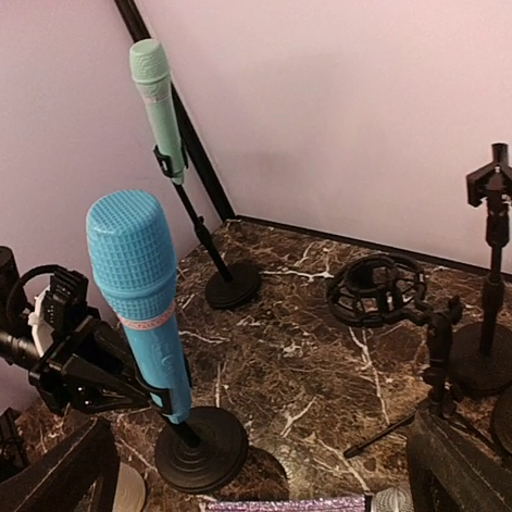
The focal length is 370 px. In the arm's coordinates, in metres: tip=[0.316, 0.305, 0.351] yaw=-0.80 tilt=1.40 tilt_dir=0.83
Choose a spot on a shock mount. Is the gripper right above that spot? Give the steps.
Shock mount: at (375, 289)
Going straight down, the gripper lands: below the picture
Error right in the picture ~ 0.057 m
Error up in the picture ~ 0.189 m
Picture right, in the arm's axes = (cos(yaw), sin(yaw)) = (cos(-0.80), sin(-0.80)) = (0.697, -0.717)
Picture up, in the arm's axes = (-sin(yaw), cos(yaw)) = (0.717, 0.697)
Move = error right * picture right + error up * picture up = 0.057 * (0.697, -0.717) + 0.189 * (0.717, 0.697) = (0.175, 0.091) m
Target = tip + move = (0.316, 0.305) + (0.175, 0.091) = (0.491, 0.396) m
Length of the move = sqrt(0.175**2 + 0.091**2) = 0.197 m
Lined up (within 0.02 m)? 0.197 >= 0.02, so no
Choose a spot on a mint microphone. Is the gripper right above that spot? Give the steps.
Mint microphone: at (158, 99)
Going straight down, the gripper lands: below the picture
Error right in the picture ~ -0.114 m
Error up in the picture ~ 0.384 m
Picture right, in the arm's axes = (cos(yaw), sin(yaw)) = (cos(-0.80), sin(-0.80)) = (0.697, -0.717)
Picture up, in the arm's axes = (-sin(yaw), cos(yaw)) = (0.717, 0.697)
Move = error right * picture right + error up * picture up = -0.114 * (0.697, -0.717) + 0.384 * (0.717, 0.697) = (0.196, 0.349) m
Target = tip + move = (0.316, 0.305) + (0.196, 0.349) = (0.512, 0.654) m
Length of the move = sqrt(0.196**2 + 0.349**2) = 0.400 m
Lined up (within 0.02 m)? 0.400 >= 0.02, so no
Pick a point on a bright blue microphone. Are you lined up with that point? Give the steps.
Bright blue microphone: at (141, 295)
Going straight down, the gripper lands: below the picture
Error right in the picture ~ -0.064 m
Error up in the picture ~ 0.085 m
Picture right, in the arm's axes = (cos(yaw), sin(yaw)) = (cos(-0.80), sin(-0.80)) = (0.697, -0.717)
Picture up, in the arm's axes = (-sin(yaw), cos(yaw)) = (0.717, 0.697)
Move = error right * picture right + error up * picture up = -0.064 * (0.697, -0.717) + 0.085 * (0.717, 0.697) = (0.016, 0.105) m
Target = tip + move = (0.316, 0.305) + (0.016, 0.105) = (0.332, 0.410) m
Length of the move = sqrt(0.016**2 + 0.105**2) = 0.106 m
Lined up (within 0.02 m)? 0.106 >= 0.02, so no
